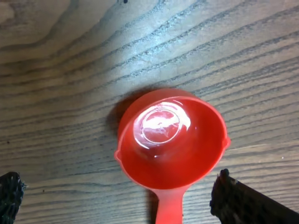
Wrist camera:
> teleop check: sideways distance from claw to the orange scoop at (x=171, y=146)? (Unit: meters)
Roughly 0.037 meters right for the orange scoop at (x=171, y=146).
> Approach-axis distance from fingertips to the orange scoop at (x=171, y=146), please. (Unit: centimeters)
About 4.9 centimeters along the axis.
